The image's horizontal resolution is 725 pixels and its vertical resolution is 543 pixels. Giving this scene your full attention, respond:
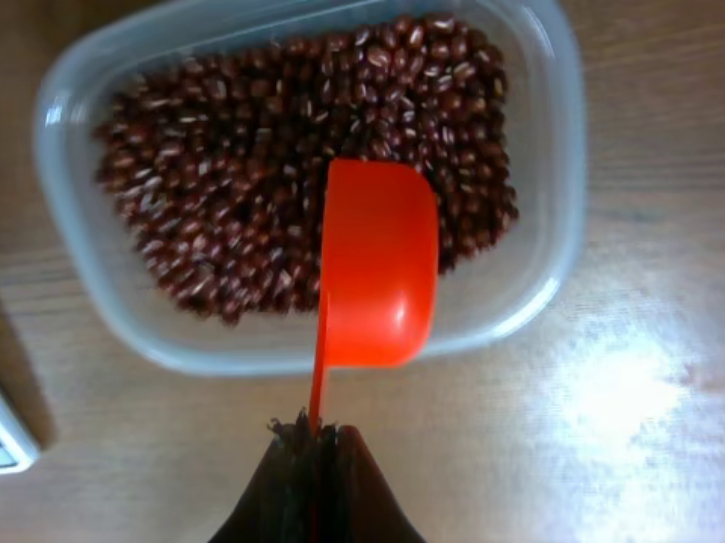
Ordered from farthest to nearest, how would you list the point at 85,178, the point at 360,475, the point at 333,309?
the point at 85,178 > the point at 333,309 > the point at 360,475

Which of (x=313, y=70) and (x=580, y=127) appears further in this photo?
(x=313, y=70)

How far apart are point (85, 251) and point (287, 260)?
0.224 feet

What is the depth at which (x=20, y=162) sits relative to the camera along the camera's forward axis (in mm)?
224

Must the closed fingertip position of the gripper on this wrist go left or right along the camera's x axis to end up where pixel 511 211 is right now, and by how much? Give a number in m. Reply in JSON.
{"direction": "right", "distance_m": 0.058}

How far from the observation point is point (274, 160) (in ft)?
0.548

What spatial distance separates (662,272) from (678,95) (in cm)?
7.5

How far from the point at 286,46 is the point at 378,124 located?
3.9cm

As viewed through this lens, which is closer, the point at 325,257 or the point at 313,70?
the point at 325,257

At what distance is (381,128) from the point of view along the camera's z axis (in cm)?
16.7

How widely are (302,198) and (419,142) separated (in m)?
0.044

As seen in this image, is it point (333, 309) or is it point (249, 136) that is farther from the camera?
point (249, 136)

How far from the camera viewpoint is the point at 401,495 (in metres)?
0.288

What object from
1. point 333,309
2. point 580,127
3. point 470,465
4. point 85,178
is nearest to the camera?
point 333,309

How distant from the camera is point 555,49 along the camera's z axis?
0.423 ft

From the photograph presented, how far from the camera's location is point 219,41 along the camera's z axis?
0.149m

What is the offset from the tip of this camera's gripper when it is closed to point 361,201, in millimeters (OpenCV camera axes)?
(7, -51, 23)

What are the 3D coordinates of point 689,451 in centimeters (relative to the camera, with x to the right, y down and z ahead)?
(16.7, 9.2, 26.2)

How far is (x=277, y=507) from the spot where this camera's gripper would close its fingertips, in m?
0.034

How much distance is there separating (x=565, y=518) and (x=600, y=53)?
9.53 inches

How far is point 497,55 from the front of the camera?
0.153 meters

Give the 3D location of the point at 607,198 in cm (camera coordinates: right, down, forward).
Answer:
(10.4, -3.1, 21.5)

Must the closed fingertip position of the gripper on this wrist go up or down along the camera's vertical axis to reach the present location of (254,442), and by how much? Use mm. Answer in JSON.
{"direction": "down", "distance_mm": 65}

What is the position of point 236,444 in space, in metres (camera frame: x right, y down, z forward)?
(-0.074, 0.101, 0.281)

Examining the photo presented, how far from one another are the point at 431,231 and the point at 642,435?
212mm

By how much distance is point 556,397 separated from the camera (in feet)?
0.836

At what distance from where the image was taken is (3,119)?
217mm
